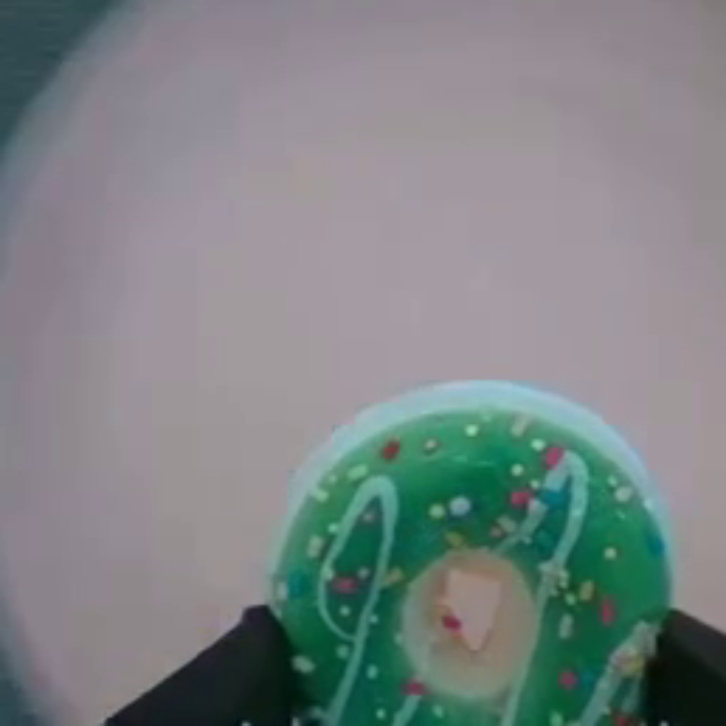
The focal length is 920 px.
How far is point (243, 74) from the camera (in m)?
0.186
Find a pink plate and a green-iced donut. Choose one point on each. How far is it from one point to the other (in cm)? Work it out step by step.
Pink plate: pixel (623, 189), depth ~ 17.8 cm
Green-iced donut: pixel (474, 550), depth ~ 9.7 cm
Difference in the image plane ~ 7.5 cm
Depth difference = 17.8 - 9.7 = 8.1 cm
Straight-line distance = sqrt(difference in the image plane**2 + depth difference**2) = sqrt(7.5**2 + 8.1**2) = 11.0 cm
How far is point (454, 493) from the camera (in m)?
0.096
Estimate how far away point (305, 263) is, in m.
0.187
